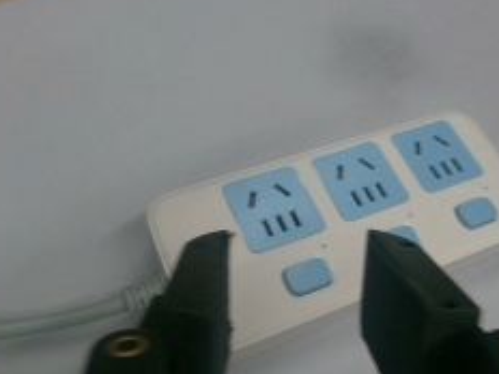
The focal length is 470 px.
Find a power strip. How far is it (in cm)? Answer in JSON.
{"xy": [418, 181], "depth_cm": 20.9}
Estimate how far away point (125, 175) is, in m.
0.230
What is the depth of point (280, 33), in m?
0.286
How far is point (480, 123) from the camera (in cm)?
27.1
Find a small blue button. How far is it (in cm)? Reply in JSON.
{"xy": [308, 276], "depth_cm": 18.3}
